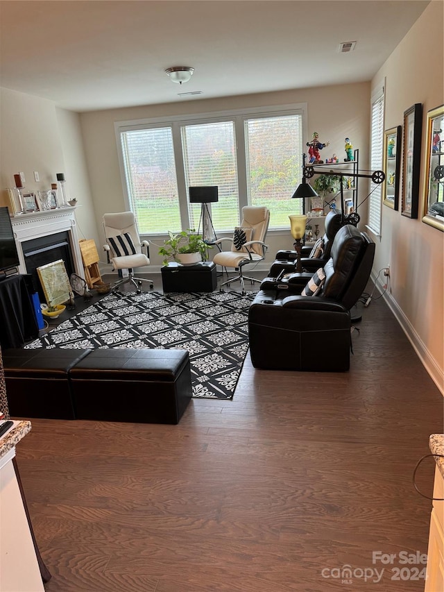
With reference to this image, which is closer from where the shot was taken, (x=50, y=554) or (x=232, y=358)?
(x=50, y=554)

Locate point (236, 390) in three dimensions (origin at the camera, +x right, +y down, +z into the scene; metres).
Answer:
(0.10, 0.69, 3.05)

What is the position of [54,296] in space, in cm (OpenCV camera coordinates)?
(-211, 0, 523)

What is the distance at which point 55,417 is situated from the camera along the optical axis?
284 centimetres

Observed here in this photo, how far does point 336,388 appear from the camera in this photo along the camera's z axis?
2.96 meters

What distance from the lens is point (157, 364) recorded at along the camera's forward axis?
8.82ft

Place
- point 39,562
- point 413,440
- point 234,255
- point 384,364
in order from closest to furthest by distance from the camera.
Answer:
point 39,562 → point 413,440 → point 384,364 → point 234,255

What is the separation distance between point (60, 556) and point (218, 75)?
4692 millimetres

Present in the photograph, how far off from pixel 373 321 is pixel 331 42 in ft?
8.61

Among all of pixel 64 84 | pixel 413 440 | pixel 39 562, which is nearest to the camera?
pixel 39 562

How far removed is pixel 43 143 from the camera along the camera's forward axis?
17.5 feet

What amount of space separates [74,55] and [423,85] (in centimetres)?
291

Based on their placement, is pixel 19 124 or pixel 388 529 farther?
pixel 19 124

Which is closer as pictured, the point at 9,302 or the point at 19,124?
the point at 9,302

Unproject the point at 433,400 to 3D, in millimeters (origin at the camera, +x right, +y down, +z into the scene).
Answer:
(1391, 685, 2732)

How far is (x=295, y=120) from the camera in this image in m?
6.05

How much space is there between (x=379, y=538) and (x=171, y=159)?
5972 mm

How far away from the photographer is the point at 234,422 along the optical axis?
8.72ft

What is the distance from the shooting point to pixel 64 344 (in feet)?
13.6

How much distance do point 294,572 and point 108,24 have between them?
350cm

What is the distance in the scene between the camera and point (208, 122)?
630 cm

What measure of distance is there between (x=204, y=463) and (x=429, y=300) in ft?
6.69

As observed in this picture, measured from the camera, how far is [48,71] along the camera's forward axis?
4.10m
